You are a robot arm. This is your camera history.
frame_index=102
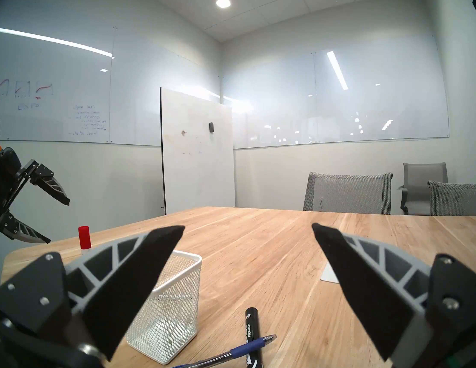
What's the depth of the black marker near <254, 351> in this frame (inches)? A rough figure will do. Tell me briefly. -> About 8 inches from the camera.
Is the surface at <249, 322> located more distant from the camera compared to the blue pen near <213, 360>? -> yes
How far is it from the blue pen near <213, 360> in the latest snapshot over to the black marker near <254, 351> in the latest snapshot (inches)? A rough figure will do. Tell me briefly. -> About 2 inches apart.
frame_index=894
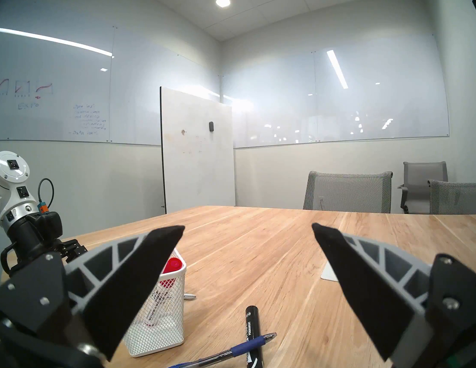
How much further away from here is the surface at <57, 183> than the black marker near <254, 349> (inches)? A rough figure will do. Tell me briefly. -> Roughly 53 inches.
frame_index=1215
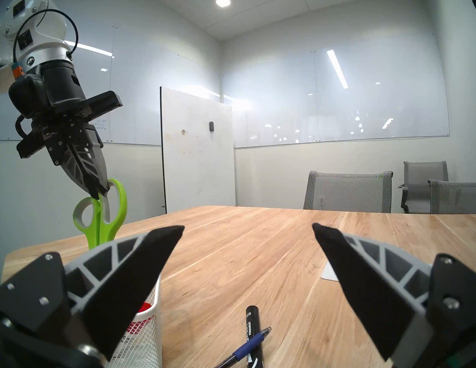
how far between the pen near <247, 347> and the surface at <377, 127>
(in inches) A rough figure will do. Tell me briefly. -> 104 inches or so.
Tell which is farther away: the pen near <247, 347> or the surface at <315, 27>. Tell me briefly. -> The surface at <315, 27> is more distant.
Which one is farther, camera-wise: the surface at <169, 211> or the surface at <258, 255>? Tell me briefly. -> That's the surface at <169, 211>.
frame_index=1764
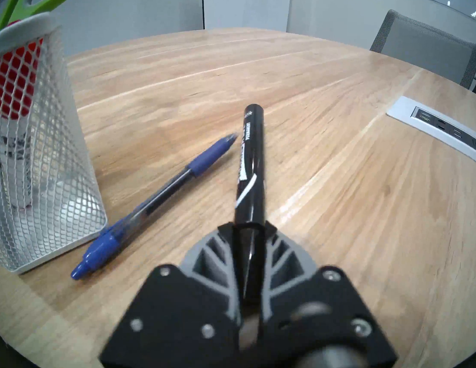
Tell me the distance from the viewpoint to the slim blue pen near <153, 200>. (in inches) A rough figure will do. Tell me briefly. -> Its depth is about 5 inches.
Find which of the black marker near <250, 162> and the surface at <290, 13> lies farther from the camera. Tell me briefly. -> Probably the surface at <290, 13>.
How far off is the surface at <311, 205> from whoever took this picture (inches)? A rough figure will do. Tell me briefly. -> About 5 inches.
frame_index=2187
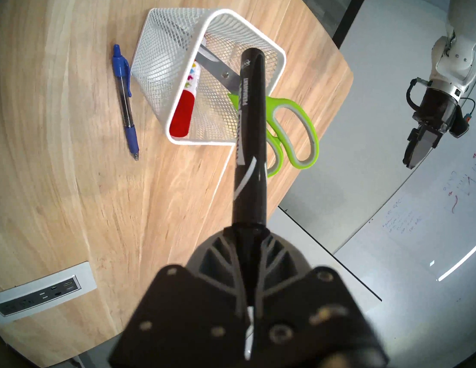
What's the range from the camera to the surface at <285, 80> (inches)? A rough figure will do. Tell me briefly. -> Roughly 15 inches.
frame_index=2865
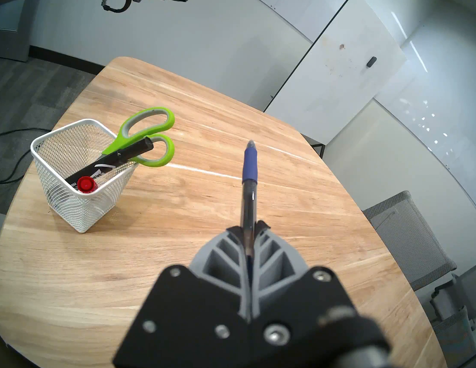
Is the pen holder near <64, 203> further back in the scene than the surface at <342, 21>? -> no
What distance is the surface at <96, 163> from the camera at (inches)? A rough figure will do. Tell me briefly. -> That's 9 inches.
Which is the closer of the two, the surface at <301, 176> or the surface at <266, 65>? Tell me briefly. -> Pretty sure it's the surface at <301, 176>.
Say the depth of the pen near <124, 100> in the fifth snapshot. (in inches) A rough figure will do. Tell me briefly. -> That's 8 inches.
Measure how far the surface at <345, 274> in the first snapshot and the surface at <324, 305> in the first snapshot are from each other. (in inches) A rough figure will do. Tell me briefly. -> The distance is about 12 inches.
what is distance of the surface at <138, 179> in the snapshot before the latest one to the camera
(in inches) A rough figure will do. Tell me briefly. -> Roughly 12 inches from the viewpoint.
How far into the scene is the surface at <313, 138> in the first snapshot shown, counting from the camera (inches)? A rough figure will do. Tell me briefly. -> Estimated at 102 inches.
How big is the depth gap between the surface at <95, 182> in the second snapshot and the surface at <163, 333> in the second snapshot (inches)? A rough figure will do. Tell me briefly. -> About 63 inches further away.
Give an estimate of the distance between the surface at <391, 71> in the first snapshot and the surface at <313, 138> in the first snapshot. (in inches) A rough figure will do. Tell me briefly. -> Looks like 46 inches.
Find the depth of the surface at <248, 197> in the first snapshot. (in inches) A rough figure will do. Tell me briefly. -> 127 inches, roughly.
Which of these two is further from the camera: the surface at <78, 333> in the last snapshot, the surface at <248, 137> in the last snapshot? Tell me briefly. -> I'd go with the surface at <248, 137> in the last snapshot.
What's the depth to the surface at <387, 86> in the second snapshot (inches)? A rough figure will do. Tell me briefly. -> About 80 inches.
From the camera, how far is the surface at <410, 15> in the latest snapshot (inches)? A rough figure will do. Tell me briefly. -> Depth: 73 inches.
